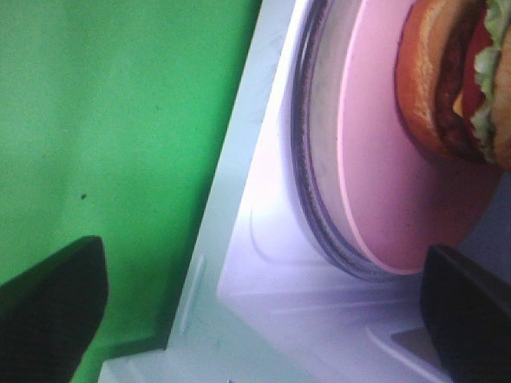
To point right at the burger at (478, 71), I need to shift 0.097 m to the right and 0.038 m up.
The sideways correction needed to align the end effector with the pink plate at (383, 158) is 0.068 m to the right.
Looking down the gripper's axis, the fingertips are behind the pink plate at (383, 158) by 0.132 m.
Depth-wise, along the approach, the burger at (478, 71) lies in front of the fingers by 0.099 m.
